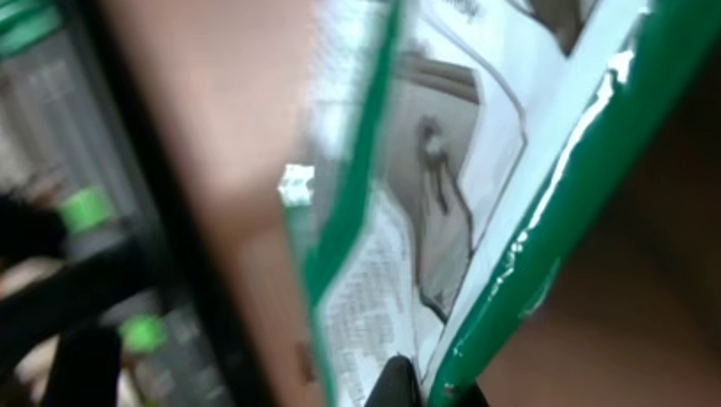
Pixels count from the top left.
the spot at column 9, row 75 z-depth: 10.6 in
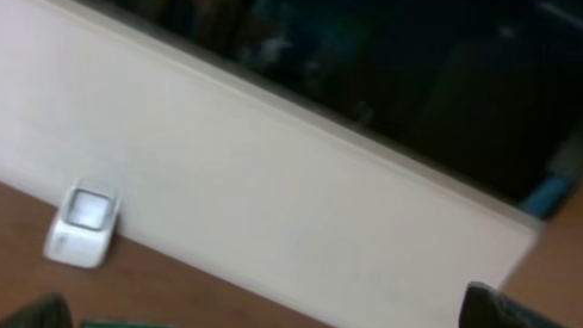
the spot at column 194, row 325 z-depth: 24.4 in
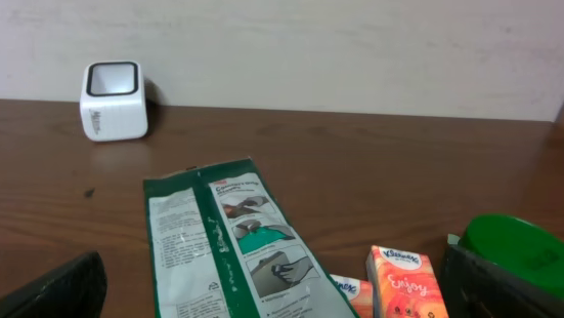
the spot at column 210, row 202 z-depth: 13.9 in
